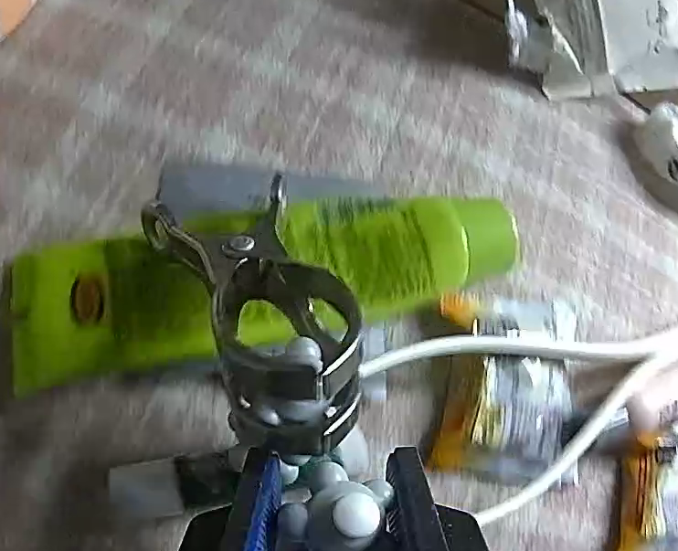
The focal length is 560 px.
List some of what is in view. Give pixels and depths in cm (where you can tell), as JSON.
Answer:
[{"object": "white cable", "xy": [527, 350]}, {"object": "lime-green tube", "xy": [180, 302], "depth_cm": 14.8}, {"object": "grey ball-jointed holder", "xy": [344, 513], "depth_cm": 9.6}]

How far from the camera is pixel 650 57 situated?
0.698ft

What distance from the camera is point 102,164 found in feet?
0.563

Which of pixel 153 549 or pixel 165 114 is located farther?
pixel 165 114

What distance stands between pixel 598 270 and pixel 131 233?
0.173m

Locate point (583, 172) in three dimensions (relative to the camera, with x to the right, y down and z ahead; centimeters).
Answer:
(10.4, -4.6, 22.3)

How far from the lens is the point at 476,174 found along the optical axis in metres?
0.206

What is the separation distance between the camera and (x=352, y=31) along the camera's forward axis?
8.51 inches

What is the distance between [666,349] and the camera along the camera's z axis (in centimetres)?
18.6

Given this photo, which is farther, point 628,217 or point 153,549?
point 628,217

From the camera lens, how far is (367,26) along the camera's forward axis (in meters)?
0.219

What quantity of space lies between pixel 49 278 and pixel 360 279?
90 mm

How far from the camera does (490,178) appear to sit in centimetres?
20.8

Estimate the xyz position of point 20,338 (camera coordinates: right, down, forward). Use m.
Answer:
(-0.088, 0.016, 0.138)

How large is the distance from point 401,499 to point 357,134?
0.137 metres

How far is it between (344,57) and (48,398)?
0.162m

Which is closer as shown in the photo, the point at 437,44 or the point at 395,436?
the point at 395,436

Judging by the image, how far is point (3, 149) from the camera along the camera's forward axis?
164 mm
